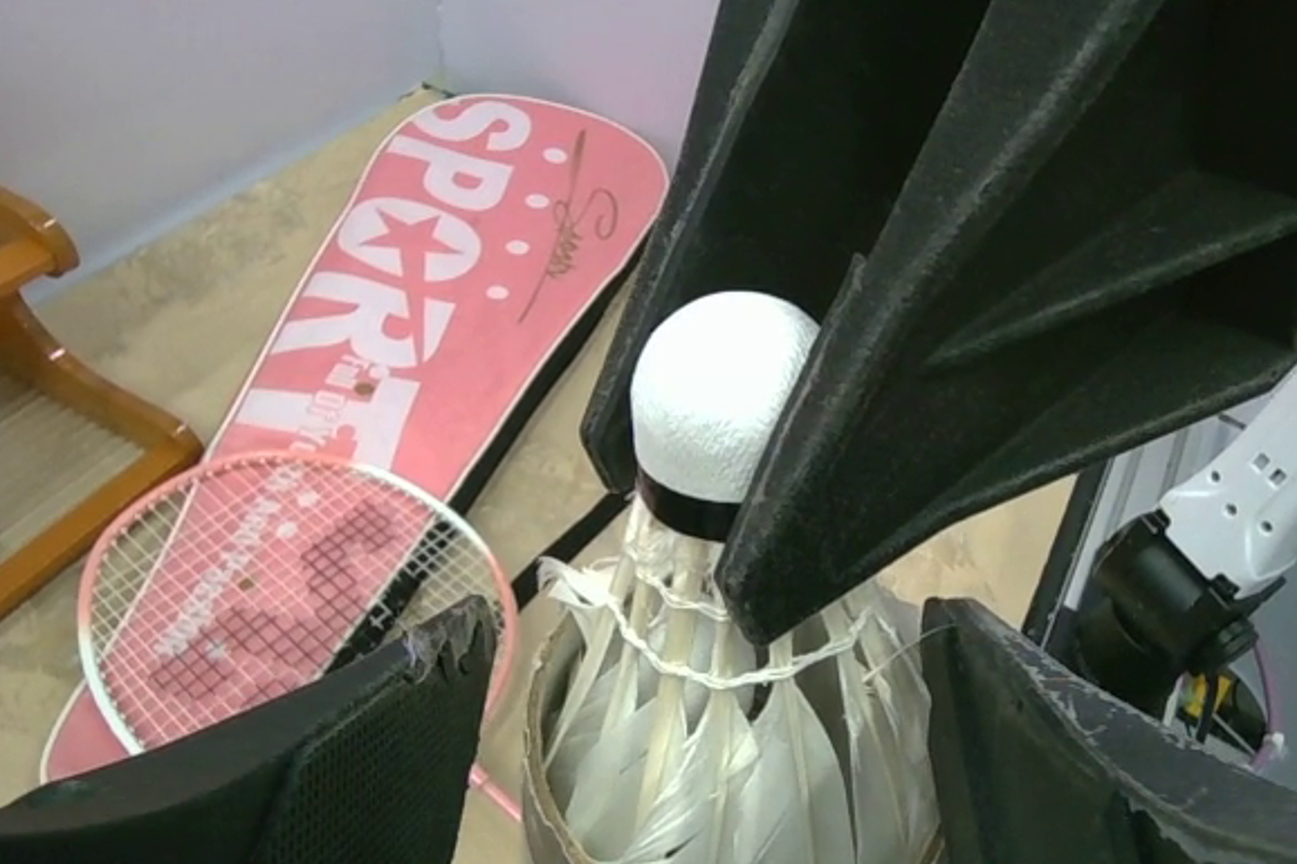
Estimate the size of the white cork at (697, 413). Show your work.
True size ≈ 2.5 cm
Endpoints: (665, 485), (752, 292)
Apparent size = √((752 − 665)² + (485 − 292)²) = 212 px
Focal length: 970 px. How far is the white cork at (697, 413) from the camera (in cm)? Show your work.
Depth = focal length × true size / apparent size = 970 × 2.5 / 212 = 11.4 cm
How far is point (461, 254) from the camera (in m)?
0.737
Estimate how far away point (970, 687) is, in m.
0.129
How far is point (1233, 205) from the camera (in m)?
0.111
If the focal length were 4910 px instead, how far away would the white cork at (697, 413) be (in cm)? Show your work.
Depth = focal length × true size / apparent size = 4910 × 2.5 / 212 = 57.9 cm
